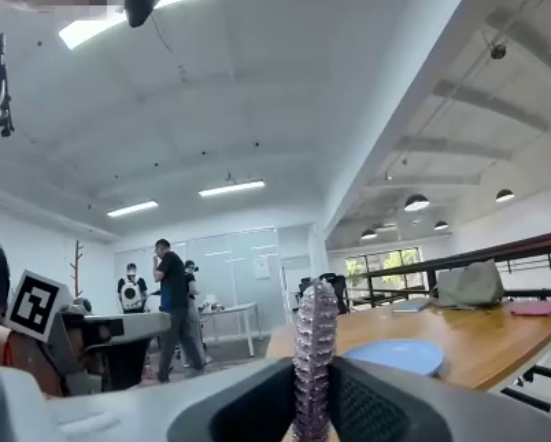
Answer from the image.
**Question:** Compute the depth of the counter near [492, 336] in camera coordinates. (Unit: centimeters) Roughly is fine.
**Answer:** Roughly 29 centimeters from the viewpoint.

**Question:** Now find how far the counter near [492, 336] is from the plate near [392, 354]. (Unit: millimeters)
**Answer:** My estimate is 275 millimeters.

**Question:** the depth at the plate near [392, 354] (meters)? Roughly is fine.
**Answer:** Roughly 0.39 meters from the viewpoint.

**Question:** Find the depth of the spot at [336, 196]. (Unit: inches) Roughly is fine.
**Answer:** Somewhere near 133 inches.

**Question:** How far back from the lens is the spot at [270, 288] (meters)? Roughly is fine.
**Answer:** About 4.26 meters from the camera.

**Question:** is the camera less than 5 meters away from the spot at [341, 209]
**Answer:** yes

